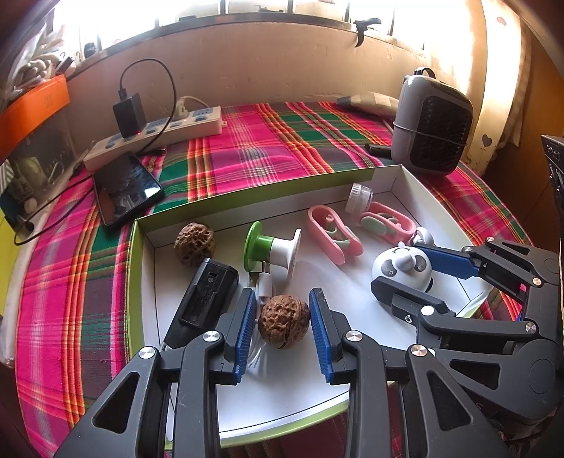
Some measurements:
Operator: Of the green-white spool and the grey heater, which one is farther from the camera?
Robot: The grey heater.
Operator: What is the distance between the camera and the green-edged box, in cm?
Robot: About 15.8cm.
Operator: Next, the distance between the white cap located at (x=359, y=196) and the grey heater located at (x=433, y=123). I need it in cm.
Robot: About 15.4cm.
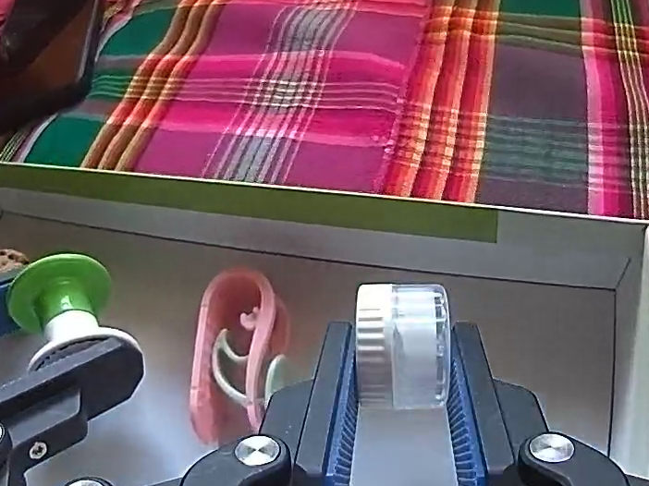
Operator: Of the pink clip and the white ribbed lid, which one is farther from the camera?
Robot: The pink clip.
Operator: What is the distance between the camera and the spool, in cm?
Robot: About 13.7cm.
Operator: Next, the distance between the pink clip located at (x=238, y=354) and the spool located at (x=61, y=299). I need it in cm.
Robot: About 5.3cm.
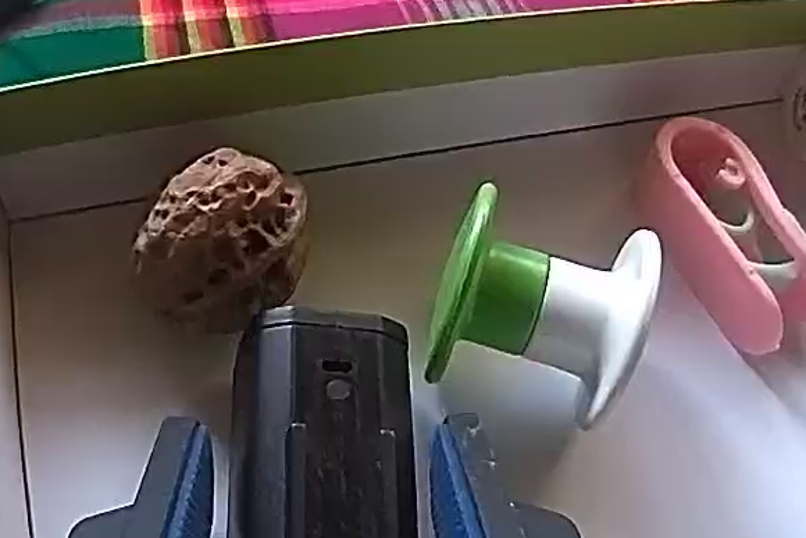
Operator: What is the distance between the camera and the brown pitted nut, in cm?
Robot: About 13.0cm.
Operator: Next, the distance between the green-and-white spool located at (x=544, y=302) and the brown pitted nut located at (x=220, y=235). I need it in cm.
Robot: About 5.1cm.
